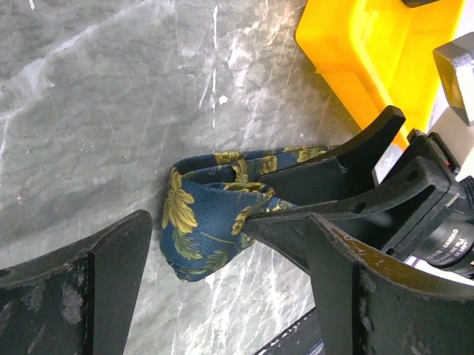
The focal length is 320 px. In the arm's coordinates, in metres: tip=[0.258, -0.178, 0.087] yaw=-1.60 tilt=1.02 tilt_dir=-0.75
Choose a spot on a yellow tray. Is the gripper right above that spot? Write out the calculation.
Yellow tray: pixel (356, 49)
Where the gripper would land: (140, 190)
Gap right in the picture ~ 0.145 m
Gap up in the picture ~ 0.096 m
Picture right, in the arm's axes = (cos(yaw), sin(yaw)) = (cos(-1.60), sin(-1.60)) = (-0.029, -1.000)
Picture up, in the arm's axes = (-sin(yaw), cos(yaw)) = (1.000, -0.029)
Move = gap right * picture right + gap up * picture up = 0.145 * (-0.029, -1.000) + 0.096 * (1.000, -0.029) = (0.092, -0.148) m
New position = tip + move = (0.258, -0.178) + (0.092, -0.148) = (0.350, -0.326) m
Distance to move = sqrt(0.092**2 + (-0.148)**2) = 0.174 m
Lined up (within 0.02 m)? 0.174 >= 0.02, so no
